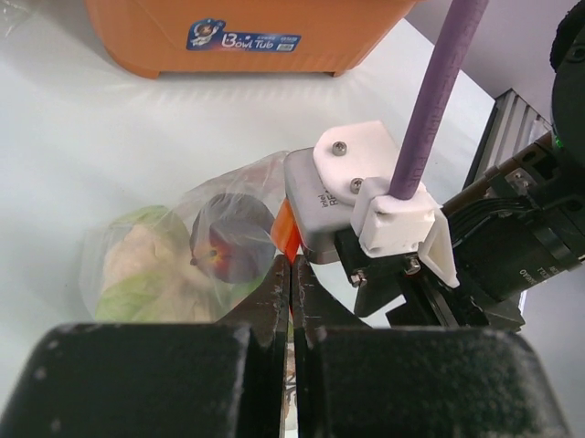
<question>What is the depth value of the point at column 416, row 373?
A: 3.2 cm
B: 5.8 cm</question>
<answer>A: 3.2 cm</answer>
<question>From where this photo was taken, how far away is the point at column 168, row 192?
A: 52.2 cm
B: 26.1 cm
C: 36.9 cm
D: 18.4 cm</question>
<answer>C: 36.9 cm</answer>
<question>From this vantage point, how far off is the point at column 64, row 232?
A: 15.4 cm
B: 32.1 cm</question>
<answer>B: 32.1 cm</answer>
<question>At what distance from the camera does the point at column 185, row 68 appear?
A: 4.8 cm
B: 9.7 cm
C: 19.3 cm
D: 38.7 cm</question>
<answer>D: 38.7 cm</answer>
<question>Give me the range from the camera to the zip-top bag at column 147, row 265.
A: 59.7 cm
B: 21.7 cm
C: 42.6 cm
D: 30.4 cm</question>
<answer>D: 30.4 cm</answer>
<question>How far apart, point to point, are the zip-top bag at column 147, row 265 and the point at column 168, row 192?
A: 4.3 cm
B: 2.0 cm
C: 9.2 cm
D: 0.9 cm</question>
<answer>C: 9.2 cm</answer>
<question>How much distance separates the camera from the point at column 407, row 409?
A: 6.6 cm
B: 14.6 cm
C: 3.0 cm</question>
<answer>C: 3.0 cm</answer>
